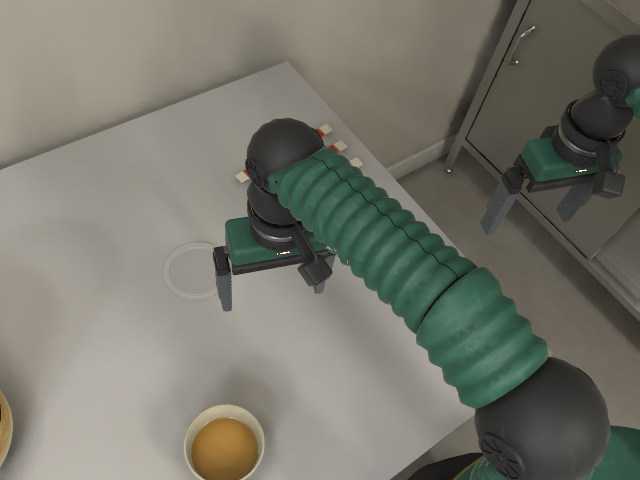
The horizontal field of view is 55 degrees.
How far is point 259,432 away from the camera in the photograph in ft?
2.700

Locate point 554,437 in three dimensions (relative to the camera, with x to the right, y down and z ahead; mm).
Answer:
(155, 131, 403)

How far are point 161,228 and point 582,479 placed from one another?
0.804 metres

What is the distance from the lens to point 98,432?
86.2 centimetres

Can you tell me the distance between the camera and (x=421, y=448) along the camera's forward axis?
2.966 feet

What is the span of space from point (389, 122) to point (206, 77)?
0.773 meters

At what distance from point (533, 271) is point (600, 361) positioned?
1.162 ft

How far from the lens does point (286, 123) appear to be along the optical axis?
547 mm

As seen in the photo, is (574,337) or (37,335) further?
(574,337)

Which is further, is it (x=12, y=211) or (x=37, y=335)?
(x=12, y=211)

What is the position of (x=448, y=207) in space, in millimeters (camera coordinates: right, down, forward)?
(462, -117, 2187)

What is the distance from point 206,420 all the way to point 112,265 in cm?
32.6

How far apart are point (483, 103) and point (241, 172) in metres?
1.109

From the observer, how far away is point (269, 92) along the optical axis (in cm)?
127.0

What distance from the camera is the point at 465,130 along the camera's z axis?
6.829ft

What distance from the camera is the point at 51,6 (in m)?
0.957

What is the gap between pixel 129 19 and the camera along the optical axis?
3.477 ft

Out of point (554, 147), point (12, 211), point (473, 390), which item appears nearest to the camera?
point (473, 390)

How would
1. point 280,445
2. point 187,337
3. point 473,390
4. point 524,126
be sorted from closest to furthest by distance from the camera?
point 473,390 → point 280,445 → point 187,337 → point 524,126

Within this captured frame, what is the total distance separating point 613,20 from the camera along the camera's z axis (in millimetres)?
1439

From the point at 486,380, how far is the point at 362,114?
1.419m

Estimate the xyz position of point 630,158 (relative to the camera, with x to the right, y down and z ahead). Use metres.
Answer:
(0.820, -0.215, 1.606)

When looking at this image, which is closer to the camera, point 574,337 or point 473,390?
point 473,390
